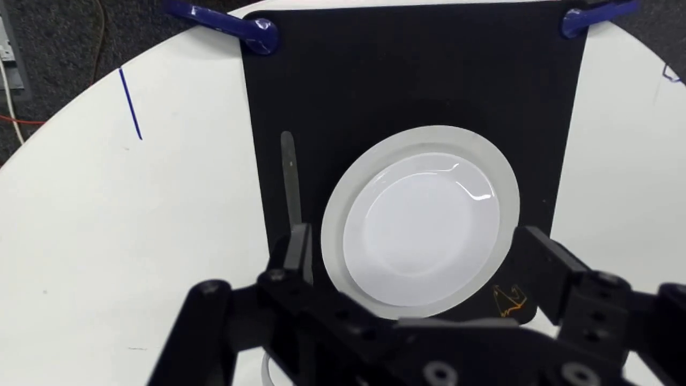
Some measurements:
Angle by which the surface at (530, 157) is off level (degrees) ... 1
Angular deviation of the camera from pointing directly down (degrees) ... 24
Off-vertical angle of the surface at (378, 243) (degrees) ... 86
